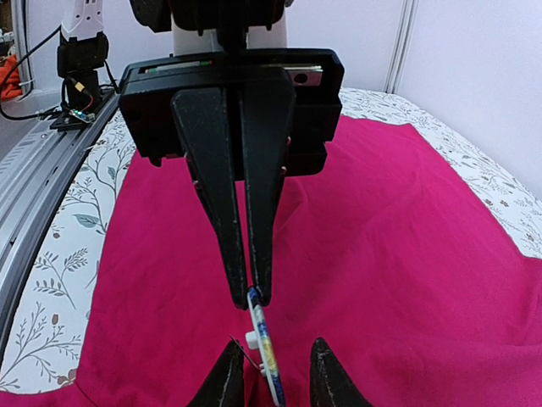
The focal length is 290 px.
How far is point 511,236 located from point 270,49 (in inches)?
13.88

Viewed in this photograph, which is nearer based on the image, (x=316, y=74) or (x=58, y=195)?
(x=316, y=74)

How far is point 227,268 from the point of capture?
9.0cm

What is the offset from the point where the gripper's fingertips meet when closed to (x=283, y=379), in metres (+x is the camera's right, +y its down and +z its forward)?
(0.005, 0.046, 0.047)

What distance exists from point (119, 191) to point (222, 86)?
0.209m

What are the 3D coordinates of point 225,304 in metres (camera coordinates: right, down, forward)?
(-0.030, 0.067, 0.178)

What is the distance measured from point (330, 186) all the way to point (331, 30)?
56.3cm

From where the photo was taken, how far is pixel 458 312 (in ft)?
0.599

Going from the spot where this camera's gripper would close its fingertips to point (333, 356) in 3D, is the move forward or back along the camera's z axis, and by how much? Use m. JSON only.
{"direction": "back", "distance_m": 0.017}

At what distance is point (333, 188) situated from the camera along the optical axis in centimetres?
30.2

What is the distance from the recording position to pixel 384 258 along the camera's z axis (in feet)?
0.742

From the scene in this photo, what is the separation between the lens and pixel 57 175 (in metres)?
0.272

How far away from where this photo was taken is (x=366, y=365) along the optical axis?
0.494ft

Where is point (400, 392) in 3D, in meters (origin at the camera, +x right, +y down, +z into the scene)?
(0.077, 0.113, 0.135)

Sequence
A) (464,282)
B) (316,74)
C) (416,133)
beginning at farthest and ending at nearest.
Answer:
(416,133), (464,282), (316,74)

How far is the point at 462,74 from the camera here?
1.718 feet

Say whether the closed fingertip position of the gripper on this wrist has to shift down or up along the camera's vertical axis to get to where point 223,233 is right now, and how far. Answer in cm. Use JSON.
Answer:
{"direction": "up", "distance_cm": 4.3}

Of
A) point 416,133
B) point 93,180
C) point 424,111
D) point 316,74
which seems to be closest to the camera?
point 316,74

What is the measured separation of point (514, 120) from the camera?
1.362ft

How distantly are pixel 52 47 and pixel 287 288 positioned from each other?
766mm

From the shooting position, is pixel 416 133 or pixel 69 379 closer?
pixel 69 379

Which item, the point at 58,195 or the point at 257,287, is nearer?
the point at 257,287

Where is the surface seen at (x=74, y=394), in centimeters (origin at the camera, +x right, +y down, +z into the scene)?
(-11.0, 10.7, 10.9)

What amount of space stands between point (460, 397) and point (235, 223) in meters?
0.181

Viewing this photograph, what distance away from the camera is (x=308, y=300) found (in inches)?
7.38

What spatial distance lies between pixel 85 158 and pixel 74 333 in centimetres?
24.6

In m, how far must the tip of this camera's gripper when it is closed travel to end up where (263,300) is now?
0.022
